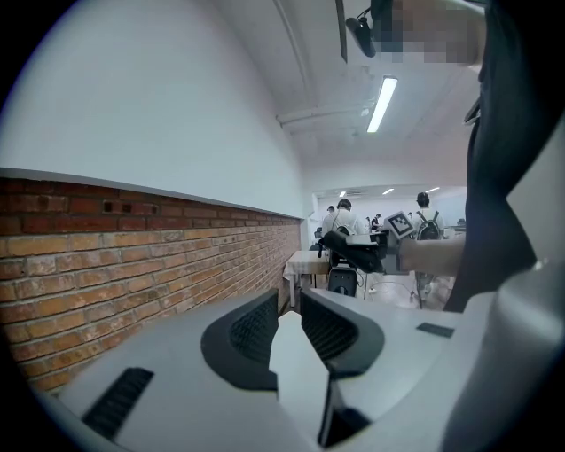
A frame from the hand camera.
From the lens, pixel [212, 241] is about 758 millimetres away.
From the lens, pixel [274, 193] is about 1400 millimetres away.
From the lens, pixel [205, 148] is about 546 millimetres away.
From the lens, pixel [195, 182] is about 507 millimetres away.
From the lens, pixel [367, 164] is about 2755 millimetres away.
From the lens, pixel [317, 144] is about 2767 millimetres away.
